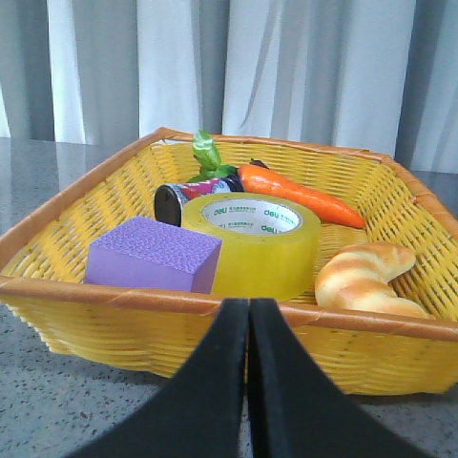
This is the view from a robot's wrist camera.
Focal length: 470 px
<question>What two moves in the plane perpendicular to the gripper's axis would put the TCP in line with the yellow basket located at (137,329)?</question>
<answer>Left: 6.2 centimeters, down: 7.2 centimeters</answer>
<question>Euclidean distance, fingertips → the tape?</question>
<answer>Approximately 20.6 centimeters</answer>
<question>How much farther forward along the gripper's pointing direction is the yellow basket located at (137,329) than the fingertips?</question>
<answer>Approximately 11.4 centimeters</answer>
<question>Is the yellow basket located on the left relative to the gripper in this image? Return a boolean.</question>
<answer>True</answer>
